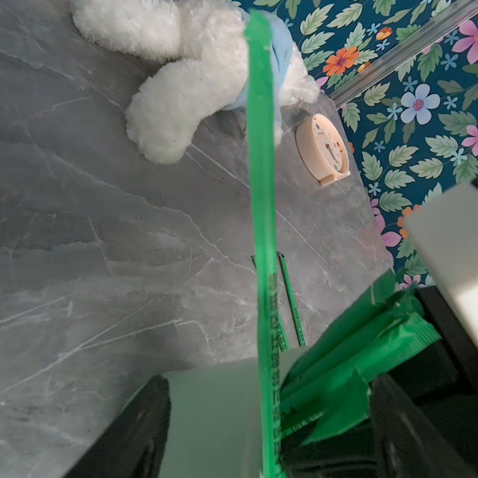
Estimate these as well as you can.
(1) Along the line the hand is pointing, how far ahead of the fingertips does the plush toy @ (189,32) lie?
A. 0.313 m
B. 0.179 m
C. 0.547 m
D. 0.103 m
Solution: A.
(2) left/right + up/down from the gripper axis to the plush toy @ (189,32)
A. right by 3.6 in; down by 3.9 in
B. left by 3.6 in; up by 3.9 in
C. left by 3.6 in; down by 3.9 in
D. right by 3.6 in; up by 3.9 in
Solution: B.
